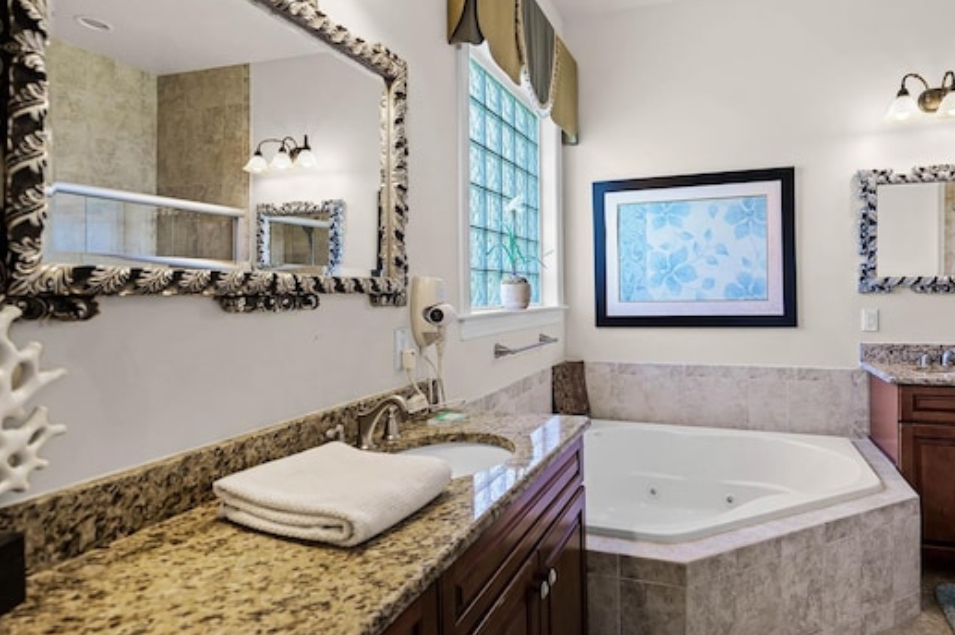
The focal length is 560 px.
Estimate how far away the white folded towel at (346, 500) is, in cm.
94.5
